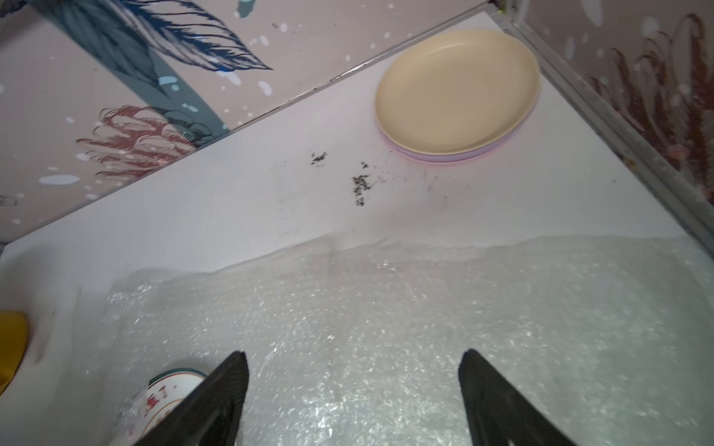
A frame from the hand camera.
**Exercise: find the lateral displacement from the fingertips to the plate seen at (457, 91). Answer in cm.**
right by 13.5 cm

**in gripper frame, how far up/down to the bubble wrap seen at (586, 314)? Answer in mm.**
down by 89 mm

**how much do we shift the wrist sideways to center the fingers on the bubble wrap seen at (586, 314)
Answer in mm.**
right by 213 mm

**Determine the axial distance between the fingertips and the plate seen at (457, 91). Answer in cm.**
around 31.3 cm

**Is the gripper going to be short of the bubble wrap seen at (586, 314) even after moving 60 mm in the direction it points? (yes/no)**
yes

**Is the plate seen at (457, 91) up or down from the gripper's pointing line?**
up

